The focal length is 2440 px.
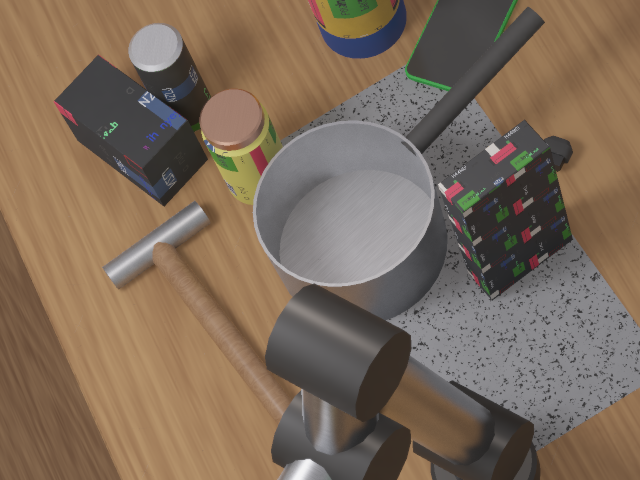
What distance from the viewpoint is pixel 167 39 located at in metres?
2.303

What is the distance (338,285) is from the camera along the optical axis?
2199 millimetres

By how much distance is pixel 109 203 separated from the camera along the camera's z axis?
2.395 meters

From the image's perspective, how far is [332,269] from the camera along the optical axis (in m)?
2.310

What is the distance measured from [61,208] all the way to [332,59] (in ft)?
1.003

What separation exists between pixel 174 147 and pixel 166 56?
0.301 feet

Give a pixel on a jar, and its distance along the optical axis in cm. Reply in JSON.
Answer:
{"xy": [239, 139], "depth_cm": 224.7}

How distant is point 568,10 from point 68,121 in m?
0.502

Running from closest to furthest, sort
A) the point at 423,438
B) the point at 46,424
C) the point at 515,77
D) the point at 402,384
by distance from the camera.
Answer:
the point at 402,384 → the point at 423,438 → the point at 515,77 → the point at 46,424

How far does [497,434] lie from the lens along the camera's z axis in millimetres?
2070

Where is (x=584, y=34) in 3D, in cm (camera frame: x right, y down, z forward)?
(25.7, -20.0, 237.0)

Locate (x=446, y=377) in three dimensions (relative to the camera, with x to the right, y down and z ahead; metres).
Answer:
(0.117, 0.127, 2.243)

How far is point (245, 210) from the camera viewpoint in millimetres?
2361

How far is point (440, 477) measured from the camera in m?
2.165

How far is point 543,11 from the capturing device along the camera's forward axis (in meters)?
2.391

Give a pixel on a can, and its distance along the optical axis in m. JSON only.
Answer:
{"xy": [169, 70], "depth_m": 2.301}

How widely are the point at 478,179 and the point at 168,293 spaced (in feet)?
1.241

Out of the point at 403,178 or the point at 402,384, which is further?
the point at 403,178

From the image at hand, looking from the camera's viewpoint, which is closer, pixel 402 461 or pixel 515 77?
pixel 402 461
